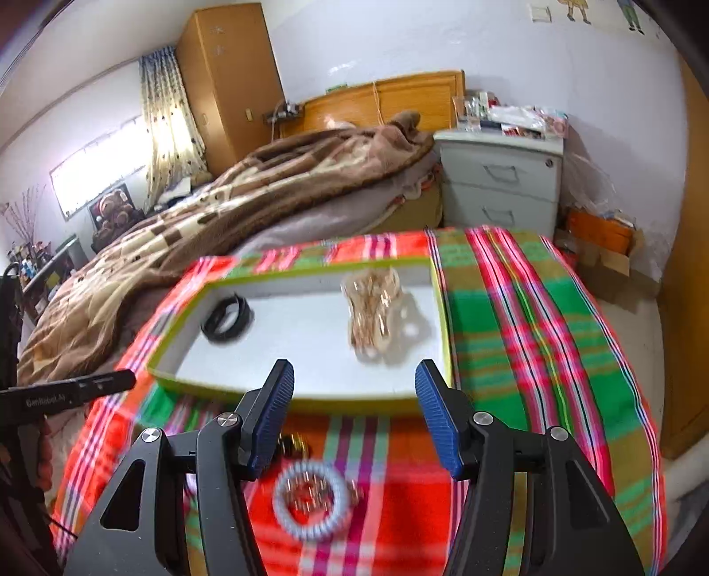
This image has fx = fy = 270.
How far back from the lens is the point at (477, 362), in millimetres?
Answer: about 193 millimetres
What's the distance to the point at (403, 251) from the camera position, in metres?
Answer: about 0.327 metres
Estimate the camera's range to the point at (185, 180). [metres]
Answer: about 1.934 metres
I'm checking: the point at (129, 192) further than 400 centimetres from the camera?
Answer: no
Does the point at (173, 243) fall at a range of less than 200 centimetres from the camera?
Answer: yes
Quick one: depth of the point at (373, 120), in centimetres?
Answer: about 122.5 centimetres
